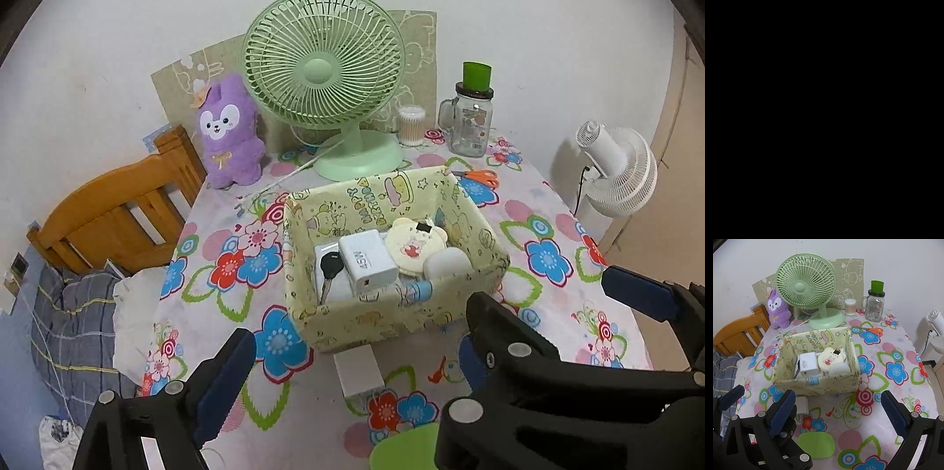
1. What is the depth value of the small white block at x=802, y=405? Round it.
about 25 cm
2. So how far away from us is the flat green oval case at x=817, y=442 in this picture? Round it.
about 20 cm
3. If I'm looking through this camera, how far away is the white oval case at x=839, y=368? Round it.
about 26 cm
